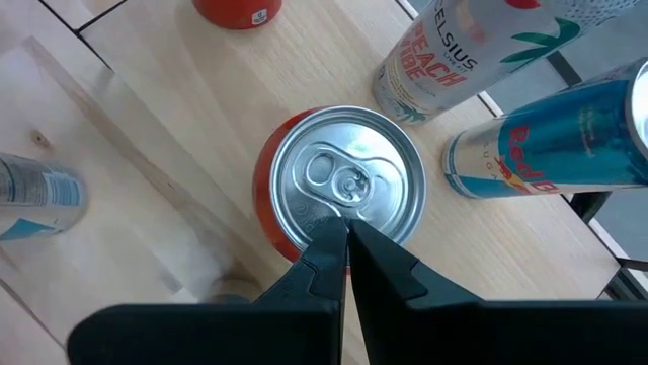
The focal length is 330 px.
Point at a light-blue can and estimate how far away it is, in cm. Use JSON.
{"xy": [36, 198], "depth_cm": 19.2}
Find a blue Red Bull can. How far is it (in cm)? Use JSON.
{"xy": [552, 142], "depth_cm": 15.2}
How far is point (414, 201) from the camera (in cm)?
13.0
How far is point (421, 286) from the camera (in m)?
0.06
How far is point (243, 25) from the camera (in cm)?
21.8
